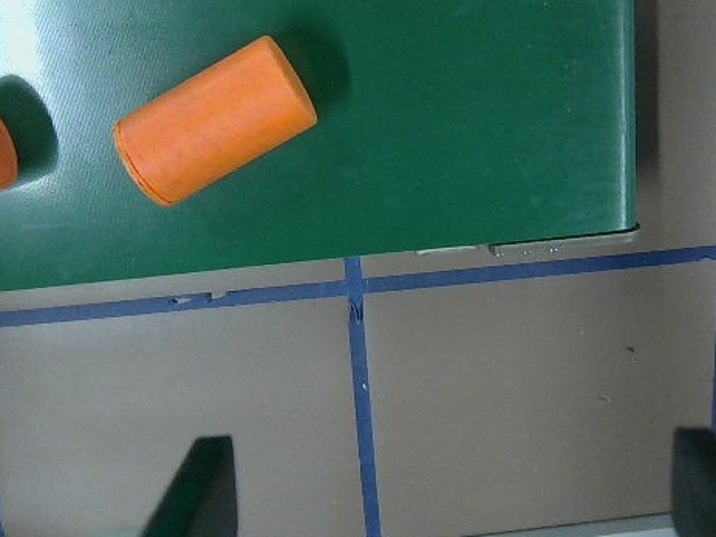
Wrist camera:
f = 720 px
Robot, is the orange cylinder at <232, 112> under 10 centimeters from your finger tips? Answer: no
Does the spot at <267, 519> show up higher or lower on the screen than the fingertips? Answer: lower
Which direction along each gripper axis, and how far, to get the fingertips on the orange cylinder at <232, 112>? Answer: left: 8.6 centimeters, up: 7.4 centimeters and forward: 17.1 centimeters
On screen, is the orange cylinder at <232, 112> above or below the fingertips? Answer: above
